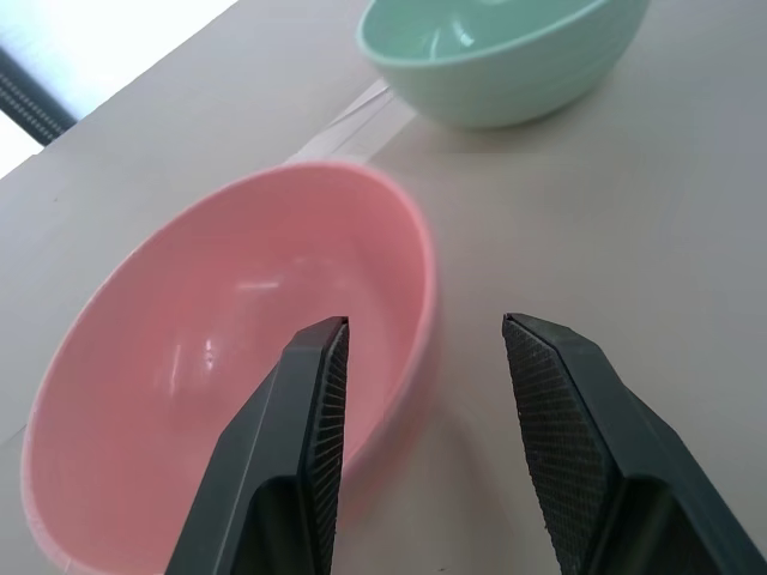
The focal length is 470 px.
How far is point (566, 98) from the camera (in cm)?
21.4
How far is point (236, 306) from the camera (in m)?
0.21
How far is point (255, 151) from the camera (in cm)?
33.8
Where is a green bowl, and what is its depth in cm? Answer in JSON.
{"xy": [520, 48], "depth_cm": 18.4}
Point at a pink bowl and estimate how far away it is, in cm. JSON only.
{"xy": [333, 266], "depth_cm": 20.2}
